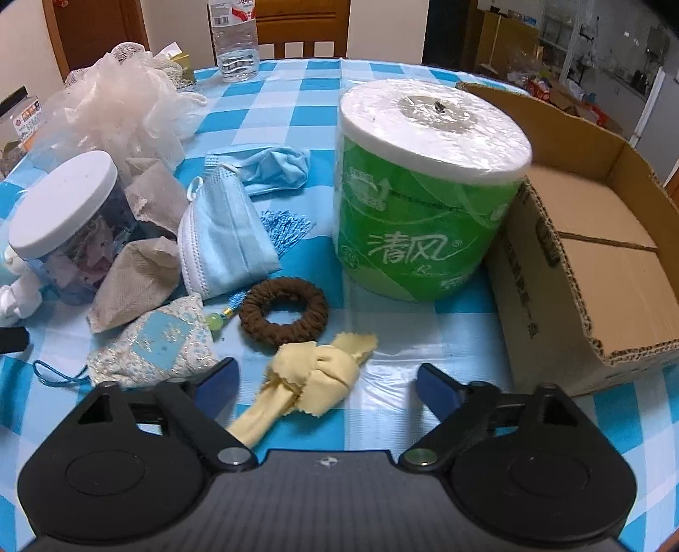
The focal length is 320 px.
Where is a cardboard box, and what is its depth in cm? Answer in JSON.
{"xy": [583, 257], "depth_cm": 19.0}
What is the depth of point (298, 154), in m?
0.222
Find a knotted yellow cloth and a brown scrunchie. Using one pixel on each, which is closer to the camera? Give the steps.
Knotted yellow cloth: at (307, 378), depth ~ 13.3 cm
Brown scrunchie: at (298, 290), depth ~ 17.0 cm
Comparison: 13.3 < 17.0
Closer: knotted yellow cloth
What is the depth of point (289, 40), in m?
0.646
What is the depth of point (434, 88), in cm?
14.6
